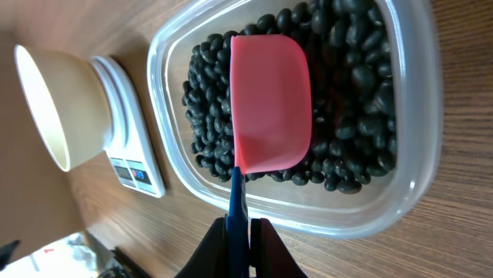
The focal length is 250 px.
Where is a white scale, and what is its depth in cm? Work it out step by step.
Position in the image: (129, 150)
Opposite edges: (100, 56), (142, 192)
Size in pixels = sqrt((142 - 100)**2 + (192 - 56)**2) = 142 px
True size ~ 21.4 cm
Depth = focal length * true size / size in pixels = 250 * 21.4 / 142 = 37.7 cm
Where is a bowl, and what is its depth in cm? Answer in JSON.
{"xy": [313, 211], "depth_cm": 12.2}
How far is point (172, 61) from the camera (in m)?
0.170
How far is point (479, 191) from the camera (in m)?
0.128
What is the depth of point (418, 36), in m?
0.071
